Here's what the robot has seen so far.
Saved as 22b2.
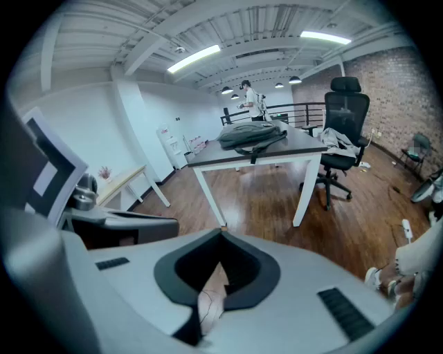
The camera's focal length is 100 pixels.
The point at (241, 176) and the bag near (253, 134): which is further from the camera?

The point at (241, 176)

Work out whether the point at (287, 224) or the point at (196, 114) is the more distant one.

The point at (196, 114)

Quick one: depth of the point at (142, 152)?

182 centimetres

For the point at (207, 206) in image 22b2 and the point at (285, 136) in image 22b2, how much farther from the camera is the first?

72 centimetres

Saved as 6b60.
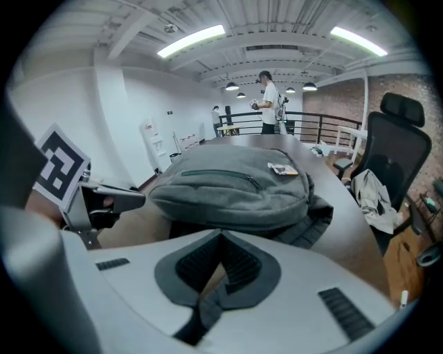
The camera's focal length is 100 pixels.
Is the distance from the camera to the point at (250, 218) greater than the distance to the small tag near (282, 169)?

No

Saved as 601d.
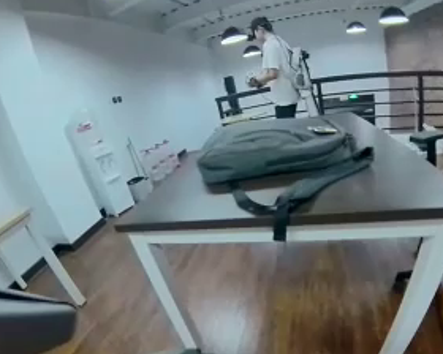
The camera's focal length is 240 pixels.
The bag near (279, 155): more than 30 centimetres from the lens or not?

Yes

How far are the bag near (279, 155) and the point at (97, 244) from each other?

197 centimetres

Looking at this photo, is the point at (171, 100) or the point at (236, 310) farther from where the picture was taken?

The point at (171, 100)

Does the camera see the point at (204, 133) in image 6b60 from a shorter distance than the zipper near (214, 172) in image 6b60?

No

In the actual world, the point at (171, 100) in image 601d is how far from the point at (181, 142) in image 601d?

85 centimetres

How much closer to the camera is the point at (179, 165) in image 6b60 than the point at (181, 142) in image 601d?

442 centimetres

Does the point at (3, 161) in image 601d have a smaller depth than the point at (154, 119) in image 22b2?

Yes

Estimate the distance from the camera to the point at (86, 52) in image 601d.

278 centimetres

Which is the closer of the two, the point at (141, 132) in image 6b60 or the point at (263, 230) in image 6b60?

The point at (263, 230) in image 6b60

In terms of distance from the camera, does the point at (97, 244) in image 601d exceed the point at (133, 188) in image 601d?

No

